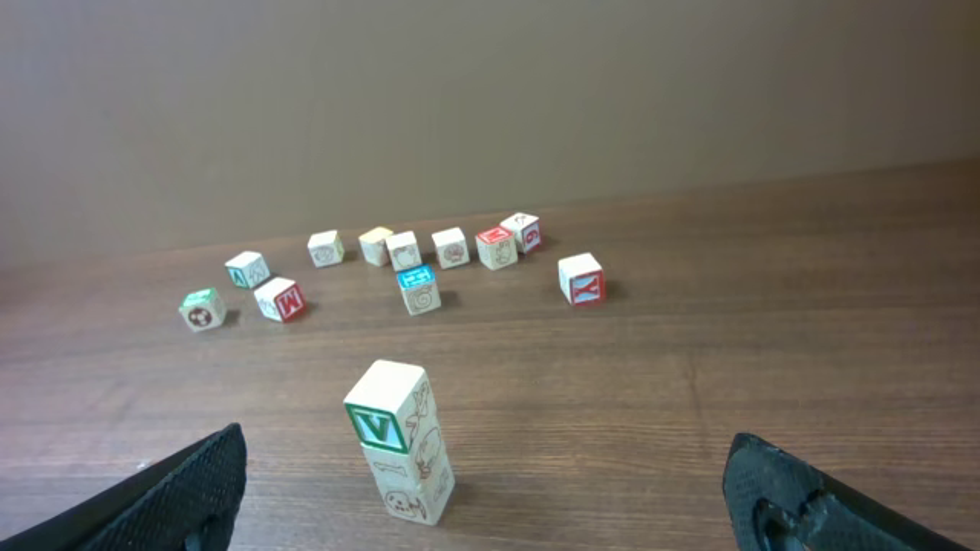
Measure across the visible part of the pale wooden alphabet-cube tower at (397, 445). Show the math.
True size ≈ 3.9 cm
Opposite edges: (365, 456), (440, 431)
Apparent size = √((440 - 365)² + (456 - 431)²) = 79 px
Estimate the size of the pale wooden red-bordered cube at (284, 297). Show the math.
True size ≈ 4.1 cm
Opposite edges: (260, 309), (299, 290)
Apparent size = √((299 - 260)² + (309 - 290)²) = 43 px
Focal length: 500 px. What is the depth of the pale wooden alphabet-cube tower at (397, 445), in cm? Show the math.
Depth = focal length × true size / apparent size = 500 × 3.9 / 79 = 24.7 cm
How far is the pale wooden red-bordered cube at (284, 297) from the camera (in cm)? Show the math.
Depth = focal length × true size / apparent size = 500 × 4.1 / 43 = 47.7 cm
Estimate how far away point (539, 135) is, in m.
0.57
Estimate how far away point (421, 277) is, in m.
0.44
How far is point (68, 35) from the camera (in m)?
0.57
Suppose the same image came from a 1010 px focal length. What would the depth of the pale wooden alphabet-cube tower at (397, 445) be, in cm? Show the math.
Depth = focal length × true size / apparent size = 1010 × 3.9 / 79 = 49.9 cm
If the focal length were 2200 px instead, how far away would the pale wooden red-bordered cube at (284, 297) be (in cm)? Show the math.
Depth = focal length × true size / apparent size = 2200 × 4.1 / 43 = 209.8 cm
